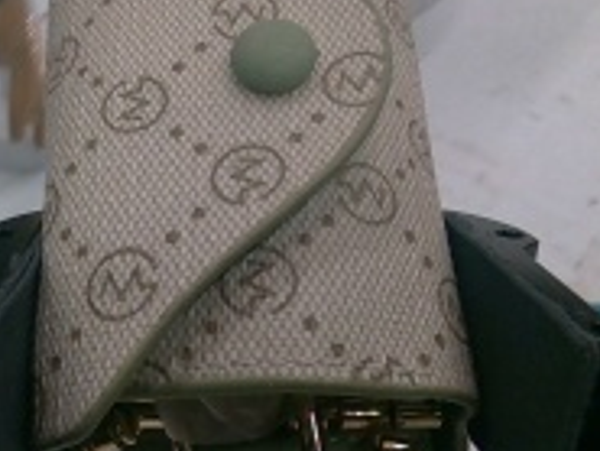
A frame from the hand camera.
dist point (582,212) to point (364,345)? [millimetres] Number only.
191

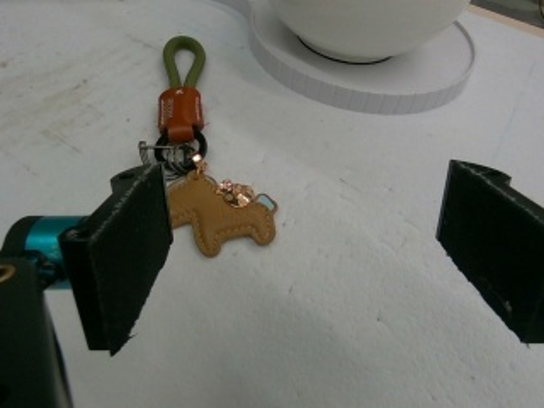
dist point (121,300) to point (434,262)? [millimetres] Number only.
138

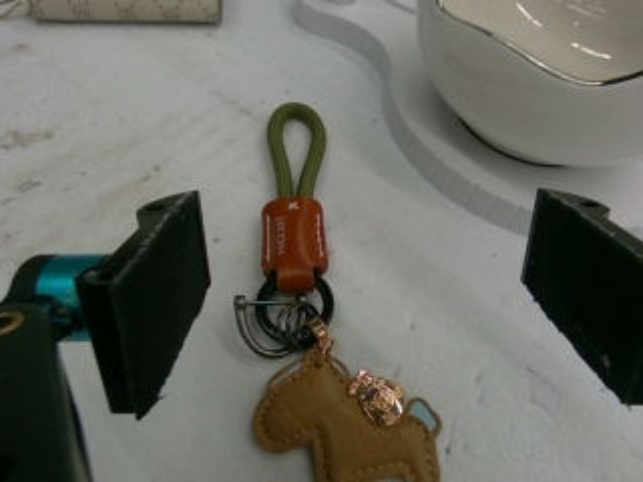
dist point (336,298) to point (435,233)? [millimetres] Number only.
53

